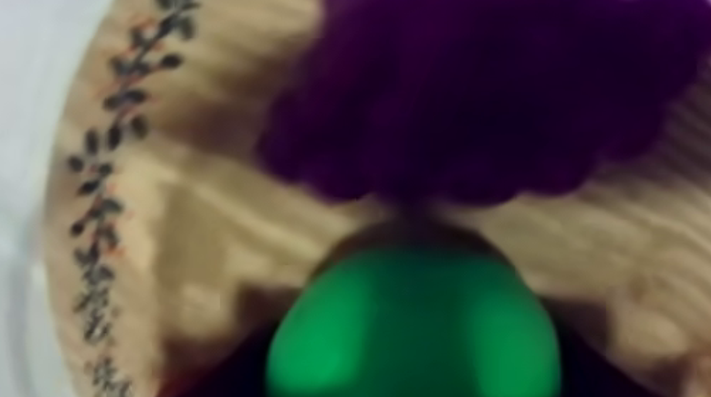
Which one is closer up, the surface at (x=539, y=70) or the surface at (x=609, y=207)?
the surface at (x=539, y=70)
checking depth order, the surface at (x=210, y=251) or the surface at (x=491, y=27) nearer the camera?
the surface at (x=491, y=27)
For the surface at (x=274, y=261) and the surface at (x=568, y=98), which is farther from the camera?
the surface at (x=274, y=261)
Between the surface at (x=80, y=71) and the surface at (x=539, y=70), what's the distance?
15.2 cm
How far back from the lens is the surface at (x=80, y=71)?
17.0 cm
